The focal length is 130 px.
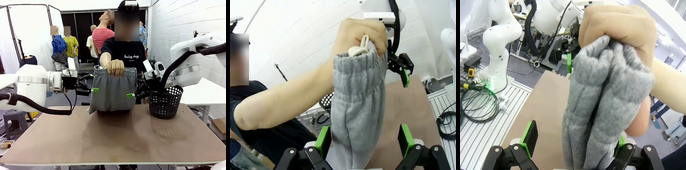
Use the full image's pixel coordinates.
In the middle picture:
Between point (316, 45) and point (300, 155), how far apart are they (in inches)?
74.10

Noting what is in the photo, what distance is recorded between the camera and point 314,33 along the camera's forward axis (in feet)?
5.640

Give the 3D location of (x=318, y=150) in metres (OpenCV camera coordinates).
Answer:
(-0.020, 0.055, 0.099)

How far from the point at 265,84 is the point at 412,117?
9.829 feet

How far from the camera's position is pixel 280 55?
2.073 m

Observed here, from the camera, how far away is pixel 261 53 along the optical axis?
84.22 inches

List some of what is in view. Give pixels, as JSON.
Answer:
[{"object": "pants", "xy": [359, 106]}]

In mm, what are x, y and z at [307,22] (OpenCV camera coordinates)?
(-508, -929, 1649)

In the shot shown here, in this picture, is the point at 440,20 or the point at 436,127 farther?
the point at 440,20

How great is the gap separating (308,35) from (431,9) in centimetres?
174.3

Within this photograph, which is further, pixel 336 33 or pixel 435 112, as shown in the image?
pixel 336 33

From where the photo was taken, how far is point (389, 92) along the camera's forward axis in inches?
29.12

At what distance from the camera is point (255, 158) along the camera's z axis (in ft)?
4.340

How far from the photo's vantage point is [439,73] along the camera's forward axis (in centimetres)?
146.6

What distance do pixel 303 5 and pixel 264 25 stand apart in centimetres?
85.9

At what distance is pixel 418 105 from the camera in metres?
0.538

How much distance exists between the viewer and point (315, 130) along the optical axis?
2332mm

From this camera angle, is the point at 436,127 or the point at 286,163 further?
the point at 436,127
